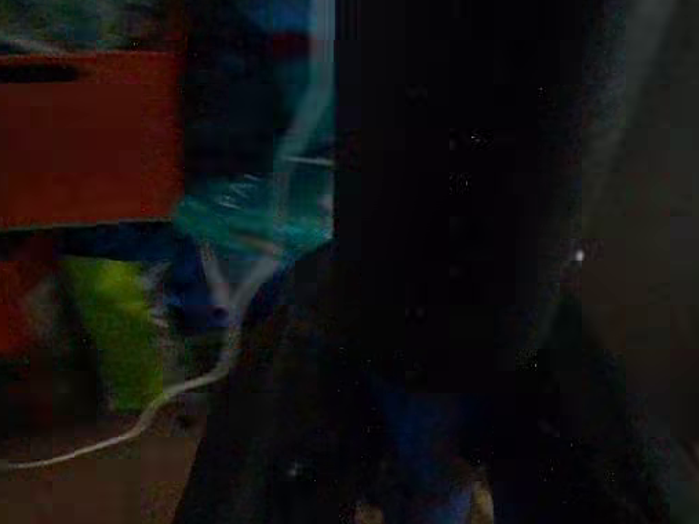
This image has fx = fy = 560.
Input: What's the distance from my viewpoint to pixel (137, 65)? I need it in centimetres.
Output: 51.6 centimetres.
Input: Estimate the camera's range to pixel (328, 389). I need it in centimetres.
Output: 6.3 centimetres.
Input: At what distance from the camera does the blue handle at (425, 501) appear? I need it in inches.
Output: 3.3 inches.
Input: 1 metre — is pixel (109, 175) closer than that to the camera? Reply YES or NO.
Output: YES.
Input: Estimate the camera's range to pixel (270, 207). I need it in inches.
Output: 26.1 inches.
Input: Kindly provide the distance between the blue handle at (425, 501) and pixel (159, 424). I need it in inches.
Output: 38.9 inches.
